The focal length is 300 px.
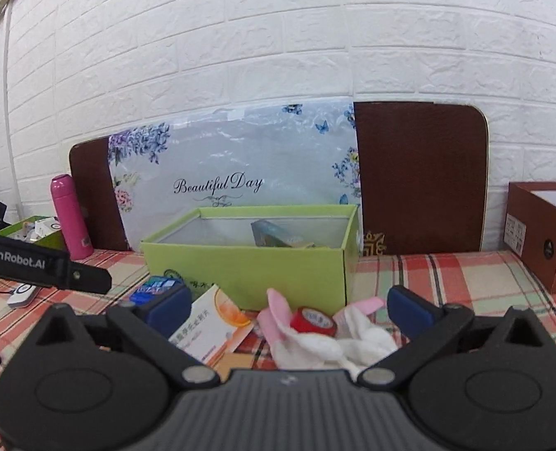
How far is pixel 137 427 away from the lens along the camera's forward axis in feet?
0.13

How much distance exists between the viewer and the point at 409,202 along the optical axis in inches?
17.46

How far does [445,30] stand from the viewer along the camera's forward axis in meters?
0.35

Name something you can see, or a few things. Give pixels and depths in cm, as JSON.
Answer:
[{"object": "green bin", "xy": [246, 271], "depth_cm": 35.0}, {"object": "pink-and-white cloth", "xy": [328, 342], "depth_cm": 23.7}, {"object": "red tape roll", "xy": [314, 322], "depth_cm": 29.5}, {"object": "orange-and-white box", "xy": [209, 326], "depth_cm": 29.9}, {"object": "floral board", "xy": [229, 176], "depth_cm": 50.2}]

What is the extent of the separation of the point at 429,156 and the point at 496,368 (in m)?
0.43

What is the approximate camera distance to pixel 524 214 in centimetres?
35.0

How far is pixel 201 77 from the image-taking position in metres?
0.48

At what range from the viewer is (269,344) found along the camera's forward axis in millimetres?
307

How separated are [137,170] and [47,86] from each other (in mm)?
422

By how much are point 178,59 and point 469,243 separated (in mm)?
599

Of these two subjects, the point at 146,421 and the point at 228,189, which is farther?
the point at 228,189

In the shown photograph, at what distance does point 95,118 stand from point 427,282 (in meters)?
0.71

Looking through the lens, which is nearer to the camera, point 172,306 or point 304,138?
point 172,306

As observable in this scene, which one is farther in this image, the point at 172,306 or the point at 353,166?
the point at 353,166

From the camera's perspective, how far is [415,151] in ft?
1.37

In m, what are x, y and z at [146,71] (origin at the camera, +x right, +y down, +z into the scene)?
(-0.258, -0.293, 0.500)

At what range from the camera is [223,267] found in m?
0.36

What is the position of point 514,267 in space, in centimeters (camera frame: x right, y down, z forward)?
(34.4, 6.6, 34.8)
